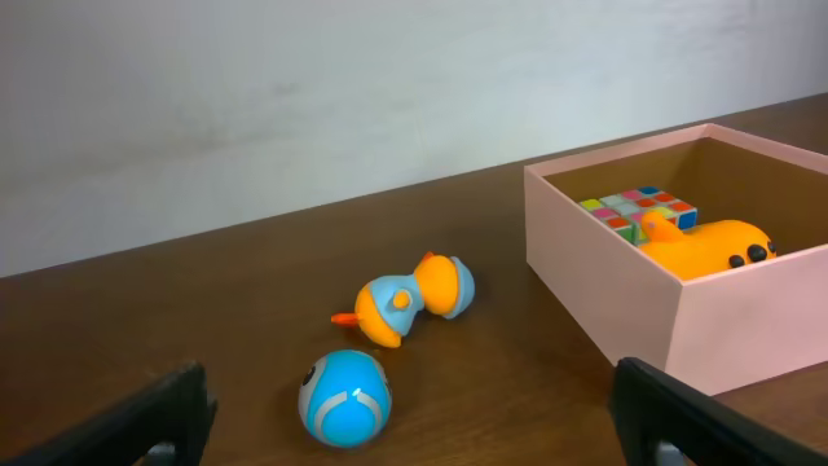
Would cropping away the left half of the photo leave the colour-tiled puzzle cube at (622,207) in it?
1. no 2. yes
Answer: 2. yes
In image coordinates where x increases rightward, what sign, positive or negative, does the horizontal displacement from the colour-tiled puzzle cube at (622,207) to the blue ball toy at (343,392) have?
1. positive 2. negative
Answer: 2. negative
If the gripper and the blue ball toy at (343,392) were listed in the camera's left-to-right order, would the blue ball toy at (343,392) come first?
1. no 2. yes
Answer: 2. yes
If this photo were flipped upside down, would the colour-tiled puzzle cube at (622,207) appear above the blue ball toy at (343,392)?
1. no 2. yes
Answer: 1. no
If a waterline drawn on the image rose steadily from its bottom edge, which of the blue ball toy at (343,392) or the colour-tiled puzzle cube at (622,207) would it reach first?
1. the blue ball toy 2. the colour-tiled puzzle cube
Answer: 1. the blue ball toy
